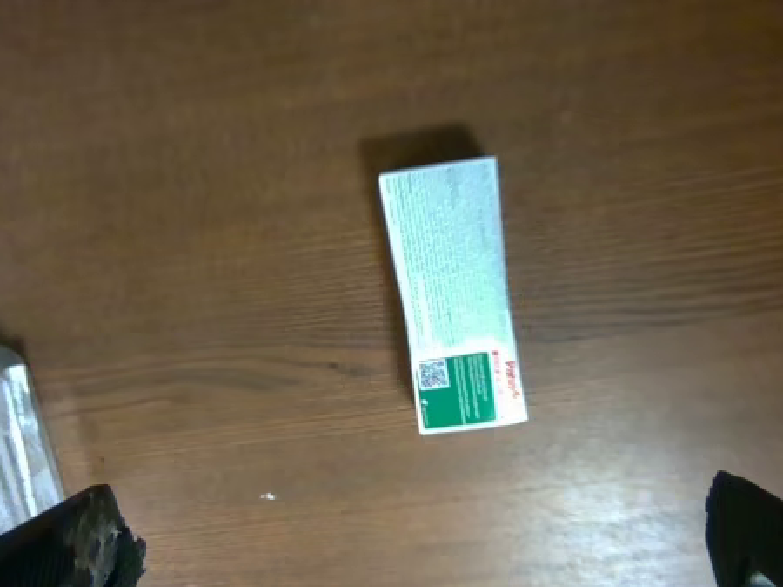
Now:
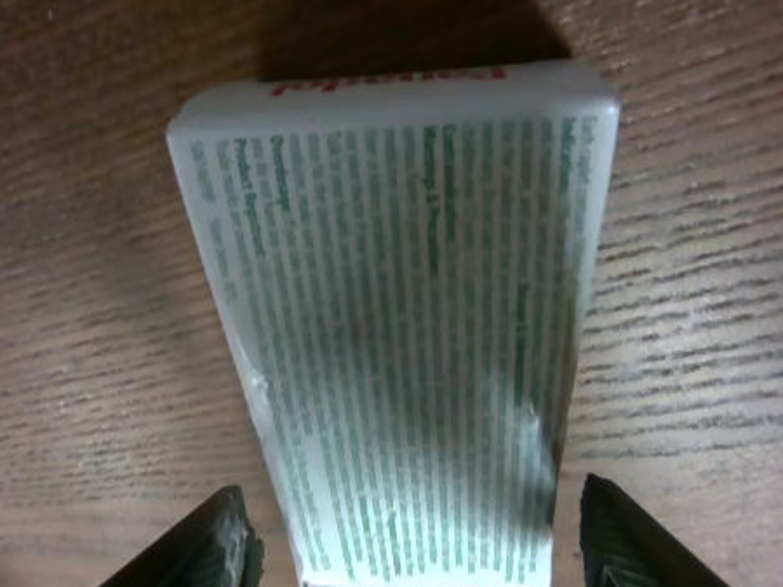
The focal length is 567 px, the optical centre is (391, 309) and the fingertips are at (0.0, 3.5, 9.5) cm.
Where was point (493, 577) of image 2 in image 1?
[492, 339]
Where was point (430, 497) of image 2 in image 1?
[462, 299]
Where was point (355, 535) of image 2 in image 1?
[435, 324]
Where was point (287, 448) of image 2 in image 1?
[411, 281]
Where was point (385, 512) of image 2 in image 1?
[446, 308]
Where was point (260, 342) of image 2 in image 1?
[402, 238]
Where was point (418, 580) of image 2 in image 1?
[461, 348]
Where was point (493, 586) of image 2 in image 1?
[492, 345]
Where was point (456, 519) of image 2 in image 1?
[473, 309]
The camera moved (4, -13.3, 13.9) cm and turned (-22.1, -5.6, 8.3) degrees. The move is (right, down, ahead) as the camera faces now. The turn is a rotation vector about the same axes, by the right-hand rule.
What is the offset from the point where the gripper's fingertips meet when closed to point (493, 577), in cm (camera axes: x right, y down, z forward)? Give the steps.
Match in image 1: (492, 339)
Lens distortion: small
Without the rotation = (492, 339) rotated by (22.1, 5.6, -8.3) degrees = (546, 90)
Parallax in y = 90 - 577 = -487 px
Pixels from centre = 90 - 309 = -219 px
Depth = (focal length * move down - pixels from centre * move ahead) / parallax = (567 * (-13.3) - (-219) * 13.9) / (-487) = (-7541.1 - (-3044.1)) / (-487) = -4497 / (-487) = 9.2 cm
Right of the camera = (x - centre x) * depth / focal length = (493 - 391) * 9.2 / 567 = 1.7 cm
Down from the camera = (y - centre y) * depth / focal length = (577 - 309) * 9.2 / 567 = 4.3 cm
Offset = (right, down, depth) - fingertips = (1.7, 4.3, 9.2) - (0.0, 3.5, 9.5) = (1.7, 0.8, -0.3) cm
Between the fingers? yes
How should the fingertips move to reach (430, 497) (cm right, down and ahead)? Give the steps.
Match in image 1: (462, 299)
Lens distortion: small
Without the rotation = (462, 299) rotated by (22.1, 5.6, -8.3) degrees = (509, 49)
Parallax in y = 49 - 497 = -448 px
Pixels from centre = 49 - 309 = -260 px
Depth = (focal length * move down - pixels from centre * move ahead) / parallax = (567 * (-13.3) - (-260) * 13.9) / (-448) = (-7541.1 - (-3614)) / (-448) = -3927.1 / (-448) = 8.8 cm
Right of the camera = (x - centre x) * depth / focal length = (430 - 391) * 8.8 / 567 = 0.6 cm
Down from the camera = (y - centre y) * depth / focal length = (497 - 309) * 8.8 / 567 = 2.9 cm
Offset = (right, down, depth) - fingertips = (0.6, 2.9, 8.8) - (0.0, 3.5, 9.5) = (0.6, -0.6, -0.7) cm
Between the fingers? yes
